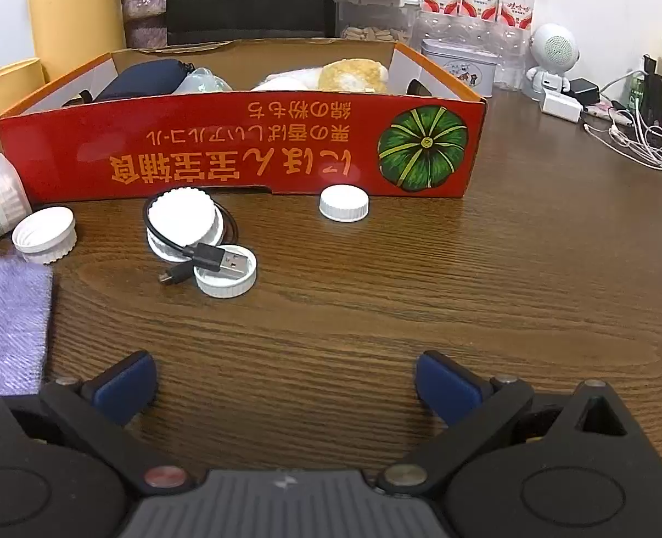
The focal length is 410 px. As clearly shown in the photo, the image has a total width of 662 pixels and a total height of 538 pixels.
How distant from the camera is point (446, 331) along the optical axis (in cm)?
17.9

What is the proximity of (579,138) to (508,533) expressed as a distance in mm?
520

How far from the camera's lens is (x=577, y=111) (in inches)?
18.50

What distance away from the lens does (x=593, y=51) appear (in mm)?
529

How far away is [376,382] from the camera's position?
0.156 m

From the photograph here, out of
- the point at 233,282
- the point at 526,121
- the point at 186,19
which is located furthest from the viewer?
the point at 186,19

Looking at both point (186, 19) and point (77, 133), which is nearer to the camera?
point (77, 133)

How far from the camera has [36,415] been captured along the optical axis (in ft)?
0.224

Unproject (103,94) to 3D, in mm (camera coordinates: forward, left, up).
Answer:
(270, 180, 141)

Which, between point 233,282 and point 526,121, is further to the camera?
point 526,121

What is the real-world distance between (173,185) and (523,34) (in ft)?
1.871

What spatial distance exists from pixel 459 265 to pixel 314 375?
4.14 inches

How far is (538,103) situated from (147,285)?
60.0cm

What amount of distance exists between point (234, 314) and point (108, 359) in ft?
0.194

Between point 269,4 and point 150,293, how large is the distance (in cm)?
49.4

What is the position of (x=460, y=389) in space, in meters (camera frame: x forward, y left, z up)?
(0.107, -0.036, -0.033)

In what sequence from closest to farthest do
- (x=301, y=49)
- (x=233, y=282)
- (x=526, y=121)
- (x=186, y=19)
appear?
(x=233, y=282) → (x=301, y=49) → (x=526, y=121) → (x=186, y=19)

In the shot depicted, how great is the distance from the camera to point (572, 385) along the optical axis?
157 millimetres

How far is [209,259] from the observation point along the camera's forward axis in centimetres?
18.5

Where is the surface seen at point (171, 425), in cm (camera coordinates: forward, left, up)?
(13.3, 5.7, -5.7)

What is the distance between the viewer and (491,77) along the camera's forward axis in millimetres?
494

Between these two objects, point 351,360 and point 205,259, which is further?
point 205,259

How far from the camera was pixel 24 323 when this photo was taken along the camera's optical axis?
0.151 metres
